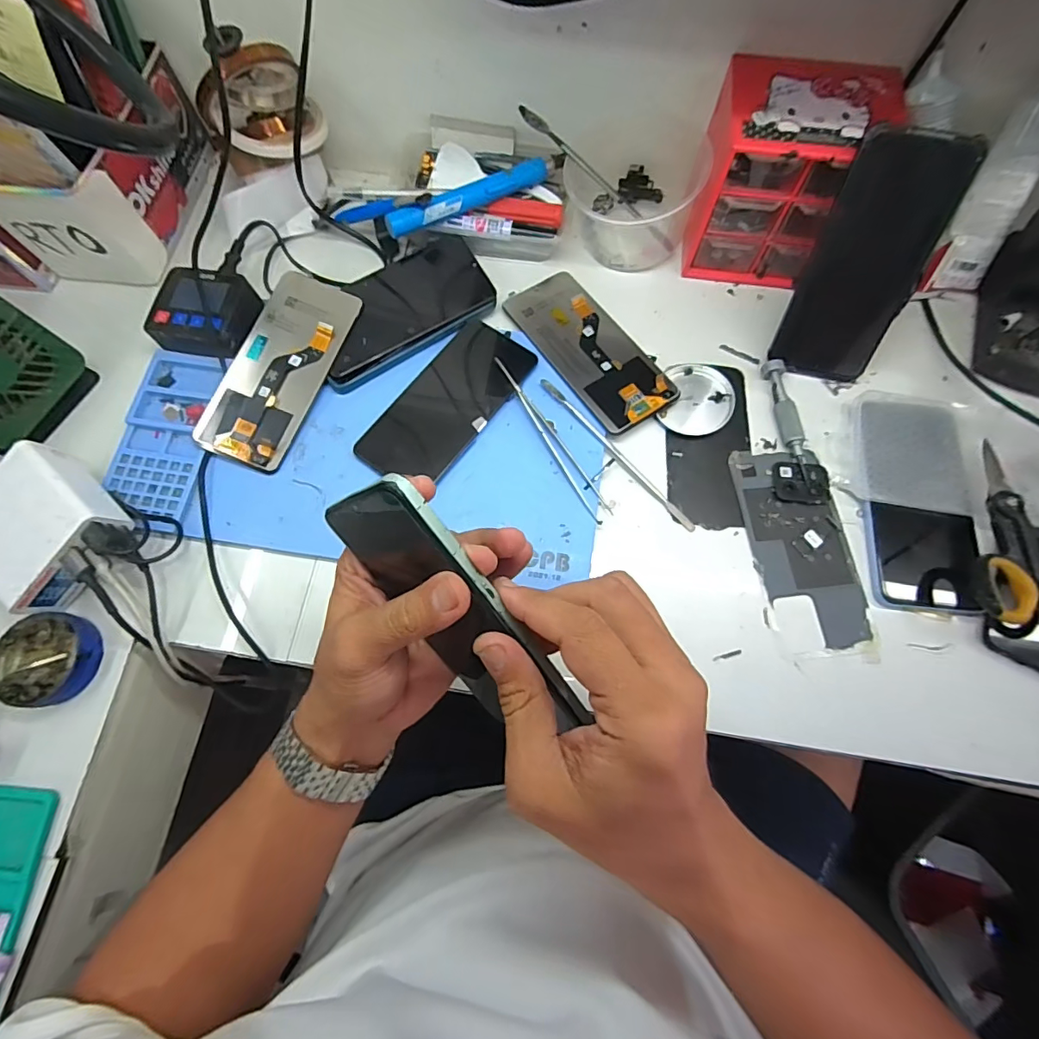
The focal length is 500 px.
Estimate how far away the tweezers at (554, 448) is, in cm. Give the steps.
Edges: (496, 357), (602, 521)
Physical size across the view ≈ 15.3 cm
Size in pixels = √((602 - 496)² + (521 - 357)²) = 195 px
Distance from the camera = focal length · physical size / size in pixels = 500 · 15.3 / 195 = 39.2 cm
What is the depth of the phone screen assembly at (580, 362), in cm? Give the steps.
Edges: (533, 285), (649, 419)
Physical size across the view ≈ 15.1 cm
Size in pixels = √((649 - 533)² + (419 - 285)²) = 177 px
Distance from the camera = focal length · physical size / size in pixels = 500 · 15.1 / 177 = 42.7 cm
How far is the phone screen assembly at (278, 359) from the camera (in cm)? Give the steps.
Edges: (324, 283), (230, 460)
Physical size across the view ≈ 16.3 cm
Size in pixels = √((324 - 230)² + (460 - 283)²) = 200 px
Distance from the camera = focal length · physical size / size in pixels = 500 · 16.3 / 200 = 40.8 cm
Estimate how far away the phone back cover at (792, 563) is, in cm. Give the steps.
Edges: (773, 452), (836, 652)
Physical size across the view ≈ 16.0 cm
Size in pixels = √((836 - 773)² + (652 - 452)²) = 210 px
Distance from the camera = focal length · physical size / size in pixels = 500 · 16.0 / 210 = 38.1 cm
